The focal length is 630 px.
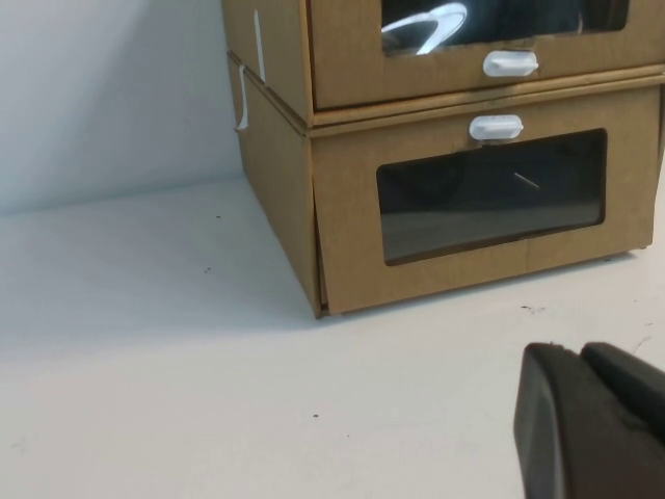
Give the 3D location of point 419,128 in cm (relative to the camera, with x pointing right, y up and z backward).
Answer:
(5.9, 8.9, -44.0)

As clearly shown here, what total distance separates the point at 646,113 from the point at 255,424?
0.365 meters

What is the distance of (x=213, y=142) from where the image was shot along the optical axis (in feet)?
2.609

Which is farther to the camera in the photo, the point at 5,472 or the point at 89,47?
the point at 89,47

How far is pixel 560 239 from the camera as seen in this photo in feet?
1.693

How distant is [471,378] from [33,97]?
0.589 metres

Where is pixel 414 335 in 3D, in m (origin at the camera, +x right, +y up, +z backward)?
(0.059, -0.060, -0.474)

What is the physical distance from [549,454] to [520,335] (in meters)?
0.380

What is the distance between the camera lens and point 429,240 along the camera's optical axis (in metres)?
0.492

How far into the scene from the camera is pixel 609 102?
0.467 metres

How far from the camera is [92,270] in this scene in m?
0.619

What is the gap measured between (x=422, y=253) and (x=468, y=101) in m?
0.122

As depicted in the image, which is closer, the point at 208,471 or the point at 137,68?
the point at 208,471

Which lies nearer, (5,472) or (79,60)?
(5,472)

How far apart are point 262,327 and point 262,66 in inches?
8.56

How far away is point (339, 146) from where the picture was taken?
16.98 inches

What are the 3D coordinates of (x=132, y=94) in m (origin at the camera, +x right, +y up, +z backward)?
(-0.238, 0.190, -0.747)

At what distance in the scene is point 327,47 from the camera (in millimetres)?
398

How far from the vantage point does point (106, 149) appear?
77.1 cm

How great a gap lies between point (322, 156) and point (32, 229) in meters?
0.450

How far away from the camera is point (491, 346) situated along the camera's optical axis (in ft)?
1.491
